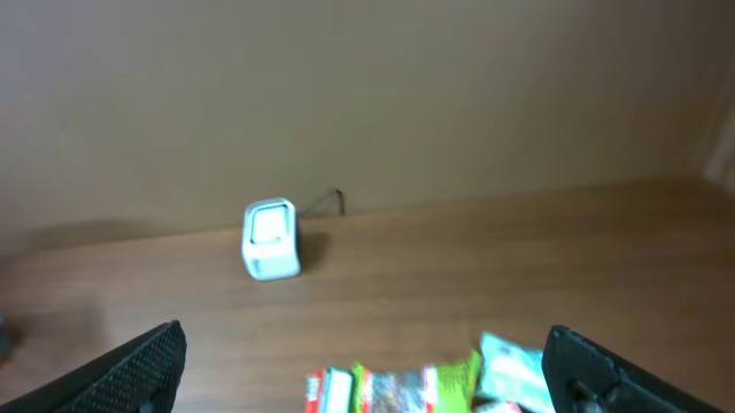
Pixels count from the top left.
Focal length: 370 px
Q1. what is distance of the green packet at (432, 389) to the camera
Tell me briefly.
A1. I'd estimate 40.4 cm.

Q2. How far must I translate sideways so my jaws align with the green packet at (432, 389)? Tell me briefly.
A2. It comes to 7.3 cm right.

